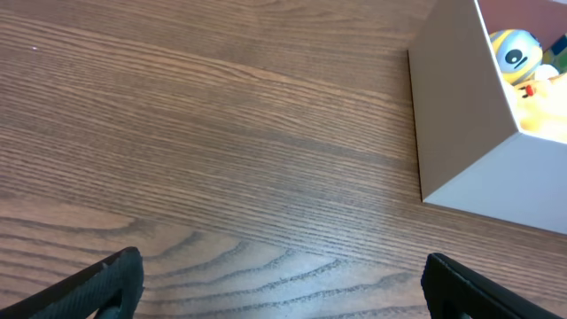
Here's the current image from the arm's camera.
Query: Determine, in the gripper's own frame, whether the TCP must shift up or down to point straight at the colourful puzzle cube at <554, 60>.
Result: Up
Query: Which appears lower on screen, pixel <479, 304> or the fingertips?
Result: Pixel <479, 304>
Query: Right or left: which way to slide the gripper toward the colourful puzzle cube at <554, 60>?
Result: Right
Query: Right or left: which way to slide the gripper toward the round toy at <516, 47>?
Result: Right
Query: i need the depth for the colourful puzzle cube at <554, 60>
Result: 28.2 centimeters
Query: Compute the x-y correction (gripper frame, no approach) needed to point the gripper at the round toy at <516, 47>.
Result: Right by 20.9 centimeters / up by 5.1 centimeters
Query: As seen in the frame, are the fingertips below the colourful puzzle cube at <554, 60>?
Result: Yes
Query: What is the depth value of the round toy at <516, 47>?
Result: 25.6 centimeters
